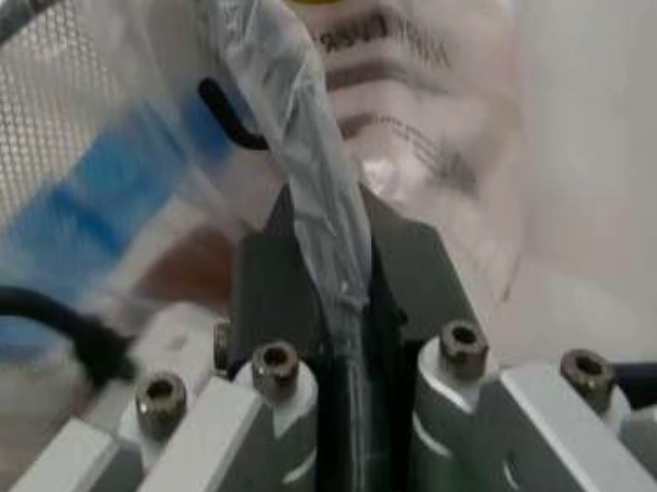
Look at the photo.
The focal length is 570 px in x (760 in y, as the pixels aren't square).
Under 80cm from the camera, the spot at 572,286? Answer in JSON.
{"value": true}
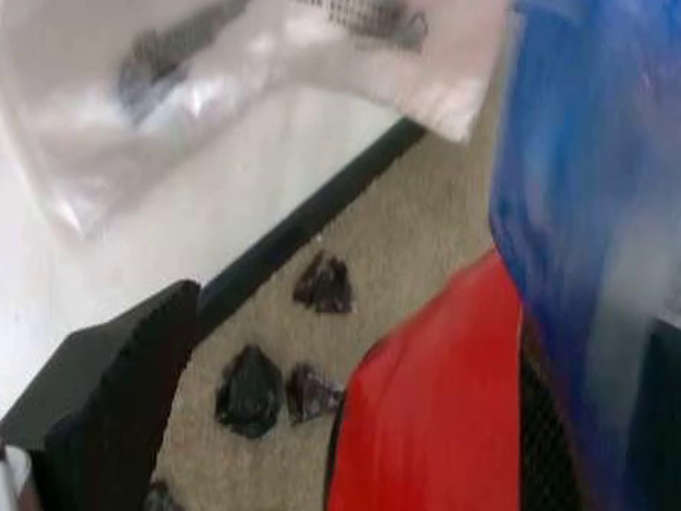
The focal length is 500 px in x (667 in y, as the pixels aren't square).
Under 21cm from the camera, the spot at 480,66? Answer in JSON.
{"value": false}
